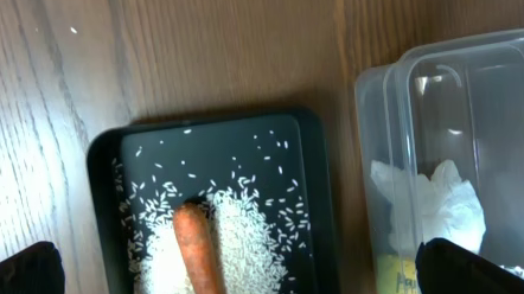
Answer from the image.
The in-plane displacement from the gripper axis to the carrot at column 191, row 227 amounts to 0.037 metres left and 0.143 metres down.
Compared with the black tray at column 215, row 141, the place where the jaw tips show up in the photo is lower.
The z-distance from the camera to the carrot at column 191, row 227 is 0.318 metres.
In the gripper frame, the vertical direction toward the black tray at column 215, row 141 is down.
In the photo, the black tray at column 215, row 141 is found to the left of the gripper.
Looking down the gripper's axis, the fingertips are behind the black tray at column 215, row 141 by 0.227 metres.
